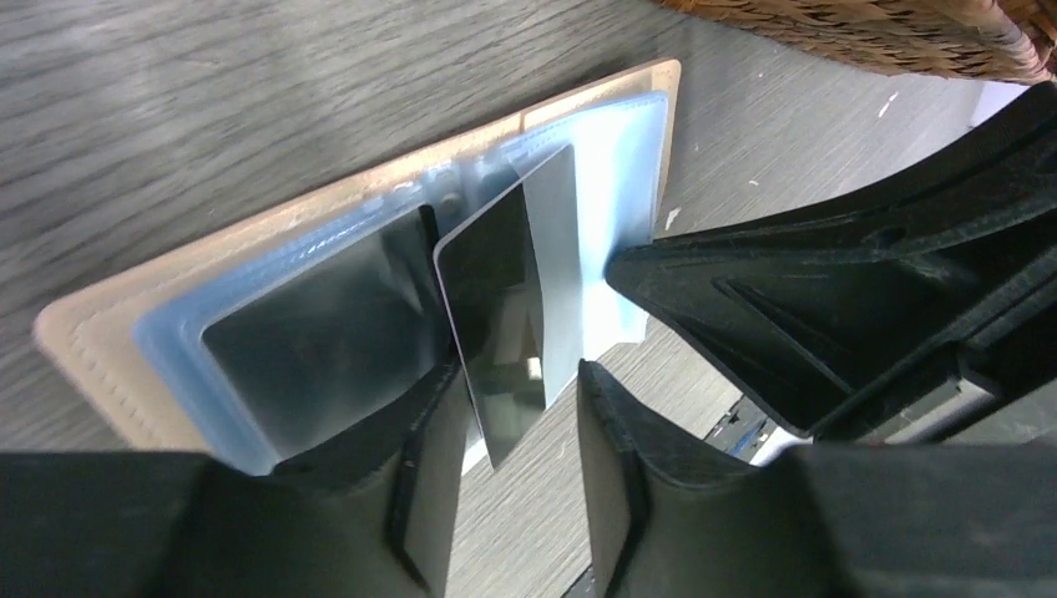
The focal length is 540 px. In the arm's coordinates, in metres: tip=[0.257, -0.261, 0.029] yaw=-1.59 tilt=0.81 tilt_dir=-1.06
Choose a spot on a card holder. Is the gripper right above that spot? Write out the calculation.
Card holder: at (75, 343)
Spot straight below the gripper: (501, 356)
Offset right in the picture ≈ -0.086 m
Offset up in the picture ≈ 0.038 m
Picture right, in the arm's axes = (cos(yaw), sin(yaw)) = (cos(-1.59), sin(-1.59)) = (-0.019, -1.000)
Picture up, in the arm's axes = (-sin(yaw), cos(yaw)) = (1.000, -0.019)
Move = offset right × picture right + offset up × picture up = -0.086 × (-0.019, -1.000) + 0.038 × (1.000, -0.019) = (0.040, 0.085) m
New position = tip + move = (0.257, -0.261) + (0.040, 0.085) = (0.297, -0.176) m
Distance to move = √(0.040² + 0.085²) = 0.094 m
Lined up (within 0.02 m)? 0.094 ≥ 0.02, so no
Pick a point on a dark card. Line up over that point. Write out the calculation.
Dark card: at (492, 324)
Spot straight below the gripper: (501, 356)
Offset right in the picture ≈ -0.003 m
Offset up in the picture ≈ 0.013 m
Picture right, in the arm's axes = (cos(yaw), sin(yaw)) = (cos(-1.59), sin(-1.59)) = (-0.019, -1.000)
Picture up, in the arm's axes = (-sin(yaw), cos(yaw)) = (1.000, -0.019)
Move = offset right × picture right + offset up × picture up = -0.003 × (-0.019, -1.000) + 0.013 × (1.000, -0.019) = (0.013, 0.003) m
New position = tip + move = (0.257, -0.261) + (0.013, 0.003) = (0.270, -0.258) m
Distance to move = √(0.013² + 0.003²) = 0.013 m
Lined up before moving (within 0.02 m)? 0.013 < 0.02, so yes
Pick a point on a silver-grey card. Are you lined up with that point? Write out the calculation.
Silver-grey card: at (557, 237)
Spot straight below the gripper: (501, 356)
Offset right in the picture ≈ 0.023 m
Offset up in the picture ≈ 0.029 m
Picture right, in the arm's axes = (cos(yaw), sin(yaw)) = (cos(-1.59), sin(-1.59)) = (-0.019, -1.000)
Picture up, in the arm's axes = (-sin(yaw), cos(yaw)) = (1.000, -0.019)
Move = offset right × picture right + offset up × picture up = 0.023 × (-0.019, -1.000) + 0.029 × (1.000, -0.019) = (0.029, -0.024) m
New position = tip + move = (0.257, -0.261) + (0.029, -0.024) = (0.286, -0.285) m
Distance to move = √(0.029² + (-0.024)²) = 0.038 m
Lined up (within 0.02 m)? 0.038 ≥ 0.02, so no
